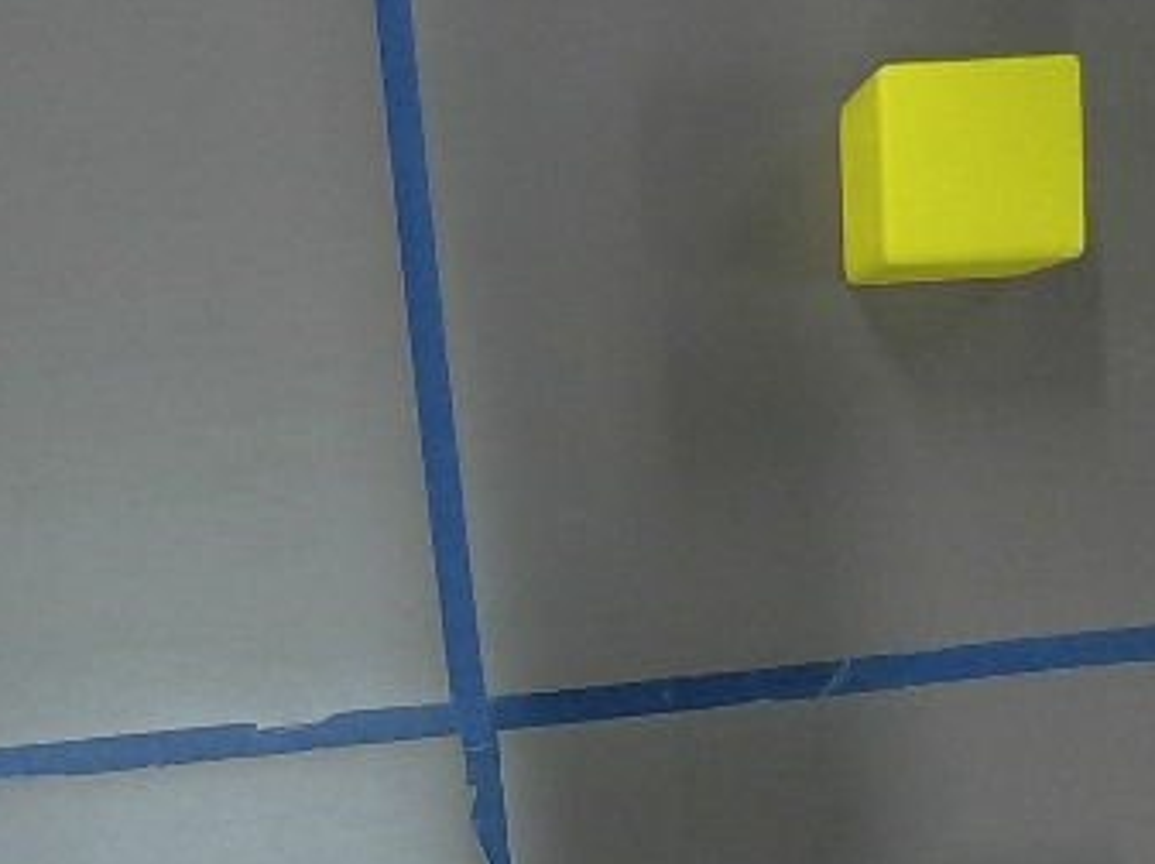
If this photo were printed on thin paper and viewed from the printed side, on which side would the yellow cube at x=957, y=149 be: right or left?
Right
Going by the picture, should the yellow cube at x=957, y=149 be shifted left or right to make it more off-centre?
Right
